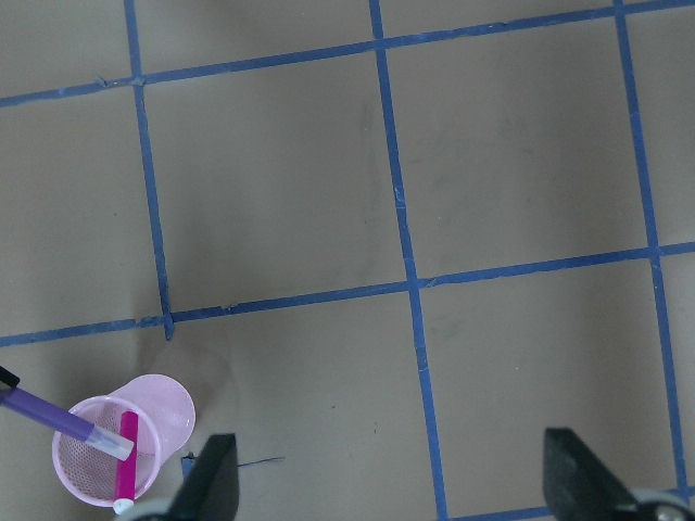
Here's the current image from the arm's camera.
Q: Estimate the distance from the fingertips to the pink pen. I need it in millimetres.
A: The straight-line distance between the gripper tips and the pink pen is 340 mm.
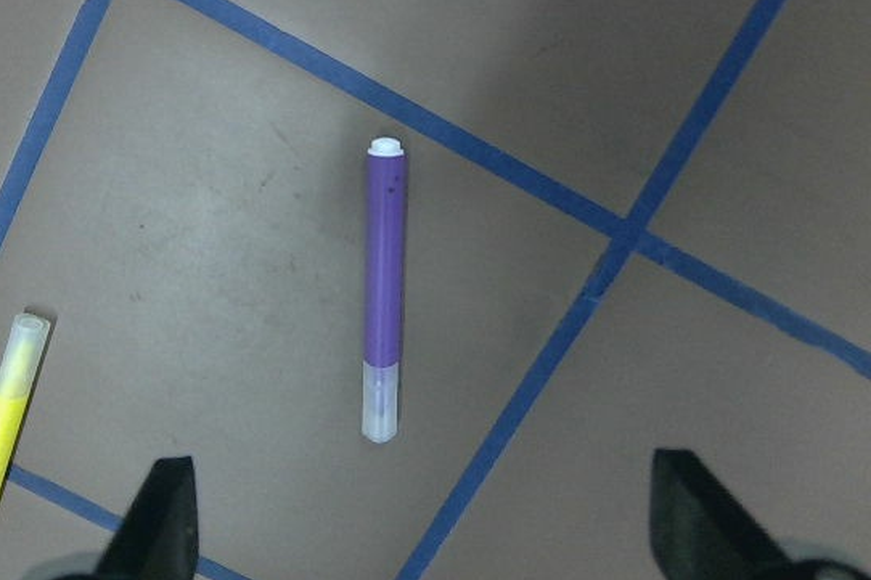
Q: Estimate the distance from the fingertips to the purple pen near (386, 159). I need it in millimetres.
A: The straight-line distance between the gripper tips and the purple pen is 162 mm.
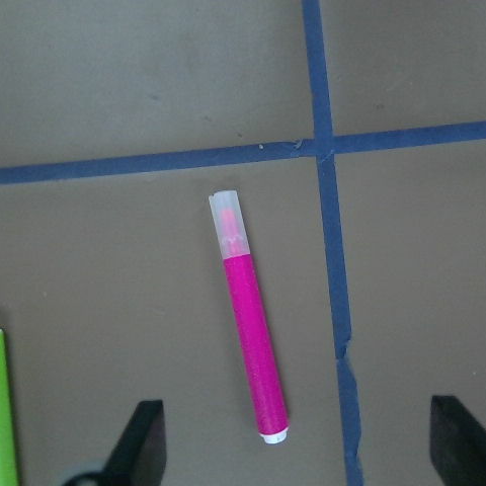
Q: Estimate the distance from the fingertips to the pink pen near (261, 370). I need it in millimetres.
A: The straight-line distance between the gripper tips and the pink pen is 84 mm.
